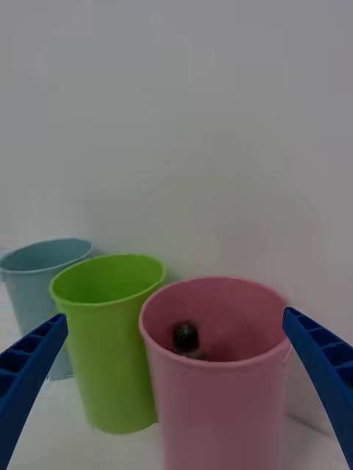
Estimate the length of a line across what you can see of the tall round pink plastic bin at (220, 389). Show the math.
Real size ≈ 13.4 cm
Edges: (150, 373), (284, 373)
Apparent size = 284 - 150 = 134 px
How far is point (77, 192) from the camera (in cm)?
58.6
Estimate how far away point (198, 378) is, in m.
0.24
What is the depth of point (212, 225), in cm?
41.2
